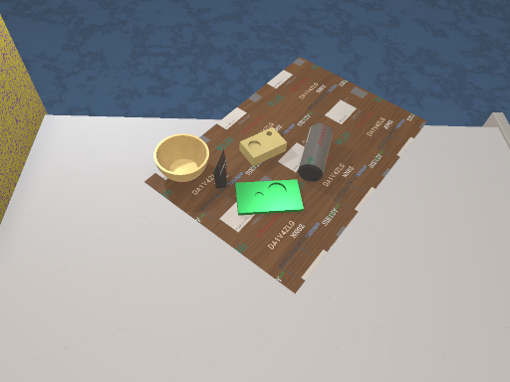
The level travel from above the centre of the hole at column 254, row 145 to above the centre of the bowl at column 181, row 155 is 16.0 cm.
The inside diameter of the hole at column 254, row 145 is 2.8 cm.
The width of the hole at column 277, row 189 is 3.8 cm.
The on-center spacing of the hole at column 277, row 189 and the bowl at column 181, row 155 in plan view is 20.3 cm.
